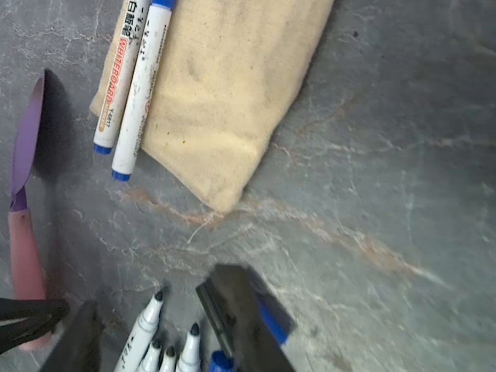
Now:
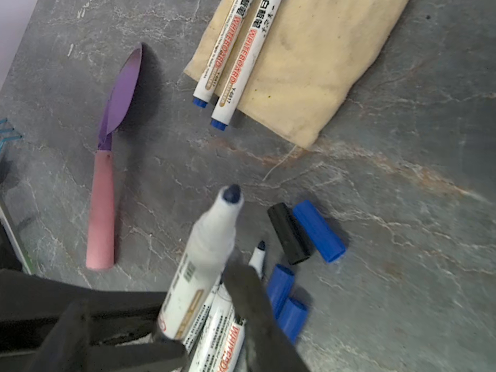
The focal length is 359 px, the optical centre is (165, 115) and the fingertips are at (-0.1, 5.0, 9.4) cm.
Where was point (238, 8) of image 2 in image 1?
[123, 29]
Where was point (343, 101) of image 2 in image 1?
[265, 150]
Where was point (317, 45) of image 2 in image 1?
[229, 77]
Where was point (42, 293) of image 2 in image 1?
out of view
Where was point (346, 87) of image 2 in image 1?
[265, 134]
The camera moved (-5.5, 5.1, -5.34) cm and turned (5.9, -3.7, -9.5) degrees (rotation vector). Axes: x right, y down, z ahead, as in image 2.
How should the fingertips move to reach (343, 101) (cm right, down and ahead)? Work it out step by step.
Match in image 1: (265, 150)
Lens distortion: small
With the camera's turn undone = (265, 150) rotated by (-5.9, 3.7, 9.5) degrees = (282, 208)
Shift in y = 208 - 101 = 107 px
Pixels from centre = 208 - 115 = 93 px
Depth = (focal length × move down - pixels from centre × move ahead) / shift = (359 × 5.1 - 93 × (-5.34)) / 107 = (1830.9 - (-496.62)) / 107 = 2327.52 / 107 = 21.8 cm
Right of the camera = (x - centre x) × depth / focal length = (343 - 165) × 21.8 / 359 = 10.8 cm
Down from the camera = (y - centre y) × depth / focal length = (101 - 115) × 21.8 / 359 = -0.9 cm
From the fingertips = (right, down, depth) - fingertips = (10.8, -0.9, 21.8) - (-0.1, 5.0, 9.4) = (10.9, -5.9, 12.4) cm
Would the fingertips close on that exact spot? no
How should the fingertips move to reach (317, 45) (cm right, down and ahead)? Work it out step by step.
Match in image 1: (229, 77)
Lens distortion: small
With the camera's turn undone = (229, 77) rotated by (-5.9, 3.7, 9.5) degrees = (255, 127)
Shift in y = 127 - 45 = 82 px
Pixels from centre = 127 - 115 = 12 px
Depth = (focal length × move down - pixels from centre × move ahead) / shift = (359 × 5.1 - 12 × (-5.34)) / 82 = (1830.9 - (-64.08)) / 82 = 1894.98 / 82 = 23.1 cm
Right of the camera ≈ 9.7 cm
Down from the camera ≈ -4.2 cm
From the fingertips = (right, down, depth) - fingertips = (9.7, -4.2, 23.1) - (-0.1, 5.0, 9.4) = (9.8, -9.2, 13.7) cm
Would the fingertips close on that exact spot? no
